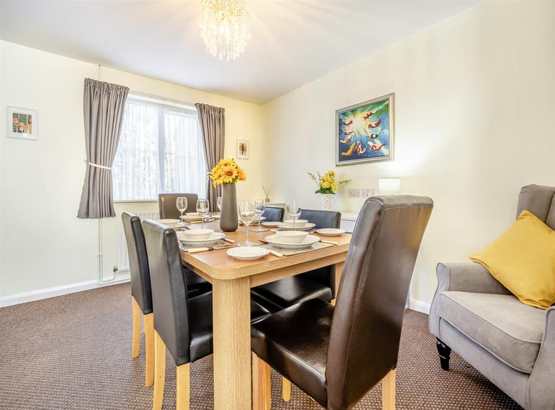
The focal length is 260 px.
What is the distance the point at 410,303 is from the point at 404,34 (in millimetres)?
2492

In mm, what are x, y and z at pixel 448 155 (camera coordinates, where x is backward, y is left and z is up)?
(-2174, -1440, 416)

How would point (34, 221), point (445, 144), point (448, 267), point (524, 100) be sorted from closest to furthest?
point (448, 267)
point (524, 100)
point (445, 144)
point (34, 221)

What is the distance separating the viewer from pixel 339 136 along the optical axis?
10.0 ft

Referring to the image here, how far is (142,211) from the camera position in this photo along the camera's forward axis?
320cm

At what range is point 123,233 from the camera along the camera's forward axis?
10.2ft

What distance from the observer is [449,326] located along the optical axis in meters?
1.41

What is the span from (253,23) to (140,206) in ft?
7.80

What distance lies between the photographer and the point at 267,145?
4191 millimetres

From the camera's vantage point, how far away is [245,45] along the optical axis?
7.34 feet

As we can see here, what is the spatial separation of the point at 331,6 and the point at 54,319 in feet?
11.2

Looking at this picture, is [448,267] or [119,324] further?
[119,324]

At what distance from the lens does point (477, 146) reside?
202 cm

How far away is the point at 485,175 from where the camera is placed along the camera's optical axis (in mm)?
1978

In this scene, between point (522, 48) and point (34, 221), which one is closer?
point (522, 48)

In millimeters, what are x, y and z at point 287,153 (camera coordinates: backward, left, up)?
(-3816, -152, 762)

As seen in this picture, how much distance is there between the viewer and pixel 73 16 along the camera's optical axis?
2.10m

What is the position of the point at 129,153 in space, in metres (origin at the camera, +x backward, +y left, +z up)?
(-3.15, 1.80, 0.62)

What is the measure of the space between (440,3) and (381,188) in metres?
1.49

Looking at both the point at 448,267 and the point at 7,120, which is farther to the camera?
the point at 7,120

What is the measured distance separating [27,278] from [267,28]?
3322 millimetres

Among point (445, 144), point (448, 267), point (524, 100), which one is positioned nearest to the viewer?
point (448, 267)

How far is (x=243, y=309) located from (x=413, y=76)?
2536 mm
